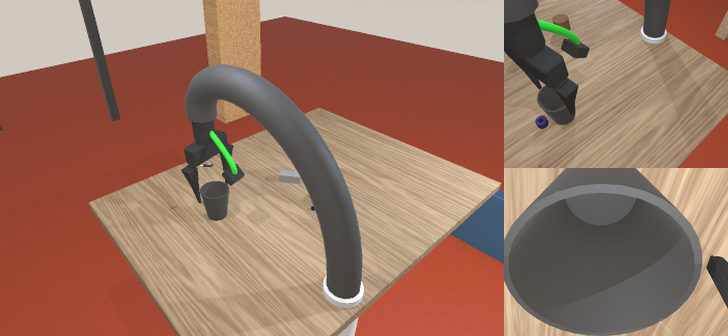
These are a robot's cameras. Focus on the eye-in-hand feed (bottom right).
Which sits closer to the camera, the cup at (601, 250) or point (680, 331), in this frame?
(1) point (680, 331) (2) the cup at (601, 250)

(2) the cup at (601, 250)

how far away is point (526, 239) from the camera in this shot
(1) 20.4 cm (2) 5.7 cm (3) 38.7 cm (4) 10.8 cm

(4) 10.8 cm

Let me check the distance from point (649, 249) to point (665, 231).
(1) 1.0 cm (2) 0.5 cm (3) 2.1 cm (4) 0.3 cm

(3) 2.1 cm

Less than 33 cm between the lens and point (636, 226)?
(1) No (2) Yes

(2) Yes

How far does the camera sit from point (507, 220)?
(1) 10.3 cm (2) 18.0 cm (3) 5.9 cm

(2) 18.0 cm

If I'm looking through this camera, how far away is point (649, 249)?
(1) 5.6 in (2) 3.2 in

(1) 5.6 in

